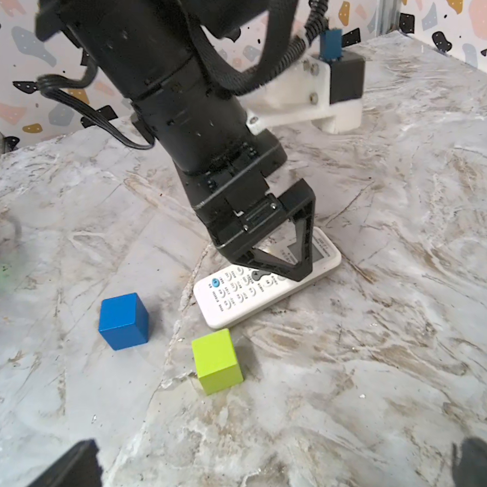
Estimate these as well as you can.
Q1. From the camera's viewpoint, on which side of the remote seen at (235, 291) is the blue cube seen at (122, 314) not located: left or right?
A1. right

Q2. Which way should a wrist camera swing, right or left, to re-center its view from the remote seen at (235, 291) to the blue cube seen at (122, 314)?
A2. left

